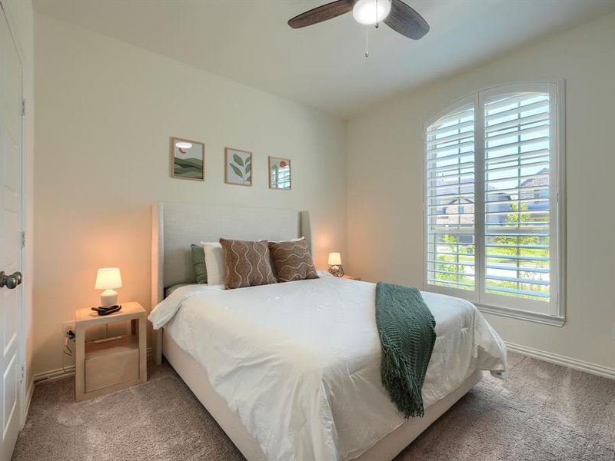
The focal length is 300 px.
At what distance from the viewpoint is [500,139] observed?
9.30 feet

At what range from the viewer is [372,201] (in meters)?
4.09

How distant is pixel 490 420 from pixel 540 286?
1440mm

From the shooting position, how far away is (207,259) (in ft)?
8.65

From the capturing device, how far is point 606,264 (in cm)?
232

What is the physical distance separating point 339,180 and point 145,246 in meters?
2.69

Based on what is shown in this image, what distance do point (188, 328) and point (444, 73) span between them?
3437 millimetres

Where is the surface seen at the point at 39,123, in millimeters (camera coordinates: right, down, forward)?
(-2067, -829, 2350)

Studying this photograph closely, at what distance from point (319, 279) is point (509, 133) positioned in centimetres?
227

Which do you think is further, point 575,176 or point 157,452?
point 575,176

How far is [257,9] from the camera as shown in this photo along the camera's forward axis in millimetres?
2259

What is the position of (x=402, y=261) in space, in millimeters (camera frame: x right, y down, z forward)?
(1188, 389, 3697)

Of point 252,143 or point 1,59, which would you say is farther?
point 252,143

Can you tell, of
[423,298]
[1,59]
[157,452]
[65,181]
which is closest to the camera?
[1,59]

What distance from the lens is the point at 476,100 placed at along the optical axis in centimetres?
303

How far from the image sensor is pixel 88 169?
8.33 feet

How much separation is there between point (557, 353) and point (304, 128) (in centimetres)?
359

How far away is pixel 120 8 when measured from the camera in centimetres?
228

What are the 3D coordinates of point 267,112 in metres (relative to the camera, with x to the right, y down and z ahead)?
(-0.48, -1.43, 3.63)

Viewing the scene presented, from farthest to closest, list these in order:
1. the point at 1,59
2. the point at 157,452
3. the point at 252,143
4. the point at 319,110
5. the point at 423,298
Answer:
the point at 319,110 → the point at 252,143 → the point at 423,298 → the point at 157,452 → the point at 1,59

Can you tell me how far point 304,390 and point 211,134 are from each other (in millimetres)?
2816

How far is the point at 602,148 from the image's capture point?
2.34 metres
